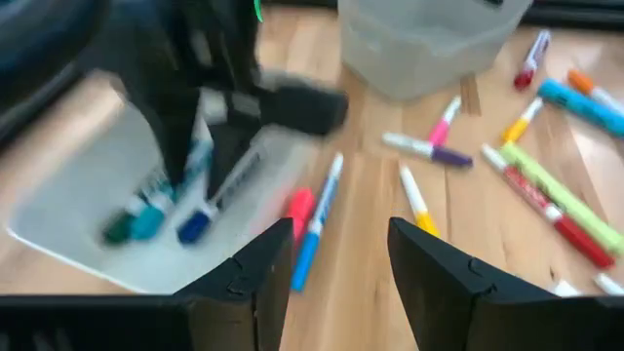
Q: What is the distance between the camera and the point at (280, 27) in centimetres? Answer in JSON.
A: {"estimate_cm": 48.3}
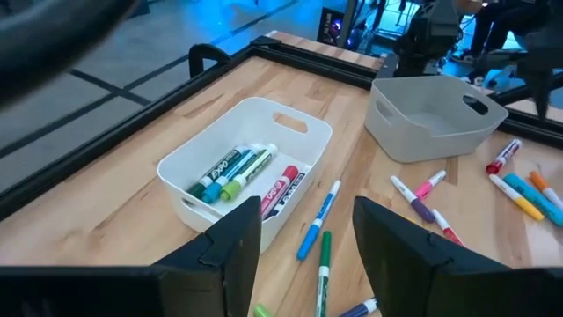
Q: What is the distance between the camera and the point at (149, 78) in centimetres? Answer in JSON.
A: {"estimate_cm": 230.1}
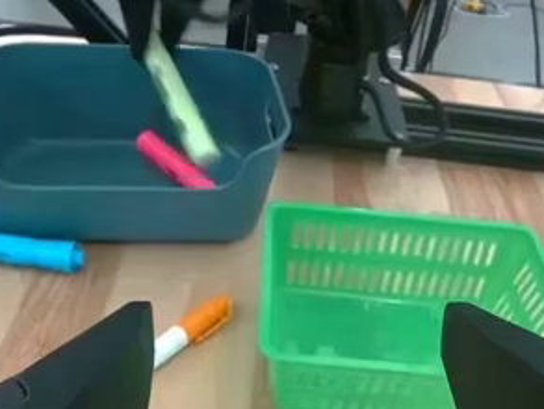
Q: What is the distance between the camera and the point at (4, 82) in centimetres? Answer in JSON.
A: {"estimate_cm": 41.0}
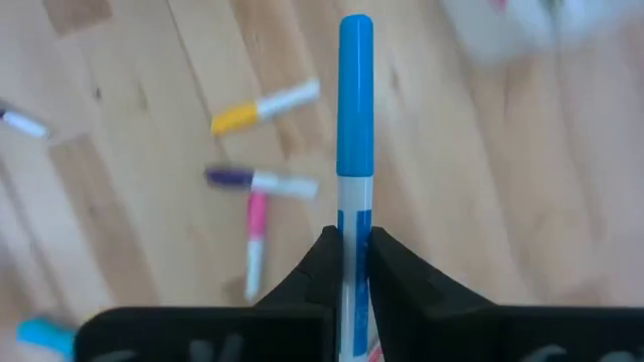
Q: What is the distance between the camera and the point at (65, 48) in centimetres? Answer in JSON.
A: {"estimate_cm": 24.7}
